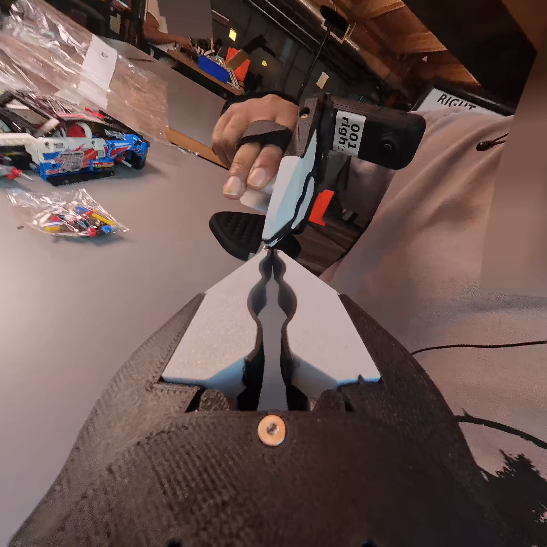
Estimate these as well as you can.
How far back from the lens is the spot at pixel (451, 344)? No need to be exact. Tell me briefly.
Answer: Roughly 20 centimeters.
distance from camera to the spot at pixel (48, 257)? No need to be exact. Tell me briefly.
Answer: Close to 23 centimeters.
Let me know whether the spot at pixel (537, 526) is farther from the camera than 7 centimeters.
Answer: Yes.
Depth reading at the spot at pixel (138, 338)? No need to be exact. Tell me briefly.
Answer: Its depth is about 22 centimeters.
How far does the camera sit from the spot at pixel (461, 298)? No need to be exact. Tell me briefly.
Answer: 20 centimeters.
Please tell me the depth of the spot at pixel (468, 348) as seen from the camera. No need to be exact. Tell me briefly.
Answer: About 19 centimeters.
